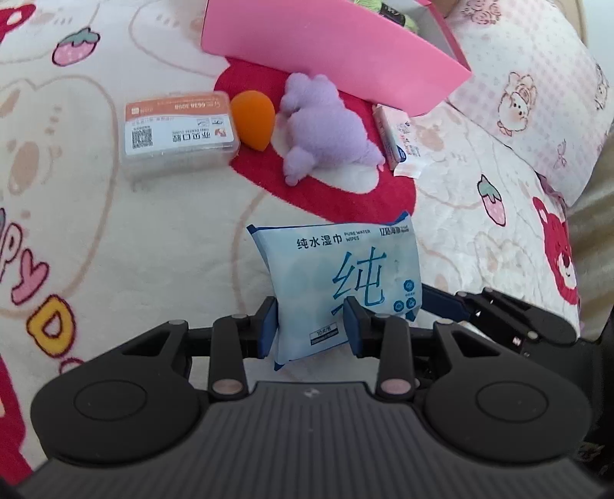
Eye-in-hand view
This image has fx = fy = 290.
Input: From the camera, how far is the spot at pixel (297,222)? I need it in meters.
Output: ~0.219 m
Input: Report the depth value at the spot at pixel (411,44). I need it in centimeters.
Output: ~22.4 cm
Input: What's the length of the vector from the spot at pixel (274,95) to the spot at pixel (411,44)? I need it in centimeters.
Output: ~14.8 cm
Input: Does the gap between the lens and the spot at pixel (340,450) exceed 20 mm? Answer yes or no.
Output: yes
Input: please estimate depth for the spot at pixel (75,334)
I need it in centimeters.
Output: ~12.0 cm
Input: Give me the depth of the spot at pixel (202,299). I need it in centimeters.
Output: ~17.2 cm
